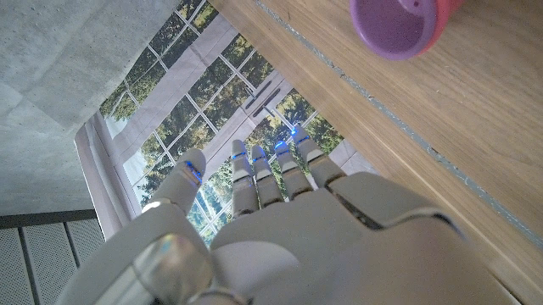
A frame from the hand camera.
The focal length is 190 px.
Order the surface at (68, 147) and the purple bowl located at (399, 24) by distance to the camera: which is closest?
=> The purple bowl located at (399, 24)
In the actual world, the purple bowl located at (399, 24) is how far from the surface at (370, 128)?
=> 25.5 cm
How far from the camera would you say the surface at (149, 127) is?
=> 79.8 cm
